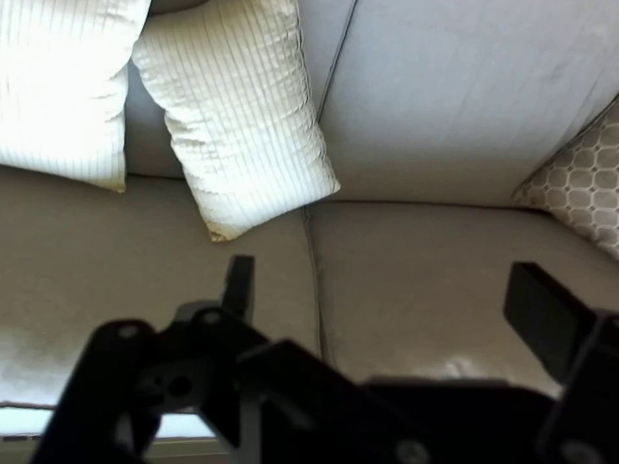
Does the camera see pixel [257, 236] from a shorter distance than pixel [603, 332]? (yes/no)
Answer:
No.
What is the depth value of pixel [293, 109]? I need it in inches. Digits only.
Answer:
31.9
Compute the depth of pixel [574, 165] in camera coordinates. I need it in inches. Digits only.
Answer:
46.8
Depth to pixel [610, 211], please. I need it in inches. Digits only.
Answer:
45.2
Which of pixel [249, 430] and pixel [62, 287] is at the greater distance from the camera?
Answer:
pixel [62, 287]
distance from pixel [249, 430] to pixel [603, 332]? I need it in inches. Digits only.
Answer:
3.4
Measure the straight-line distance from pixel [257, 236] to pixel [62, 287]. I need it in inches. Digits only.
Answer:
14.8
